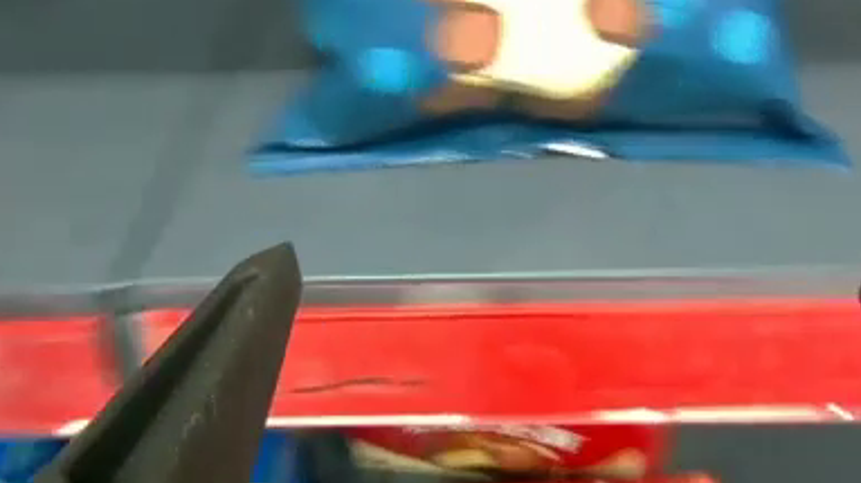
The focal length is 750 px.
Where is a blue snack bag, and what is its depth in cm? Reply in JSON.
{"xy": [540, 23], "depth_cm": 23.0}
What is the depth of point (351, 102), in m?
0.246
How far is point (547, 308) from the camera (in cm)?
23.0
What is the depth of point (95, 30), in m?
0.332
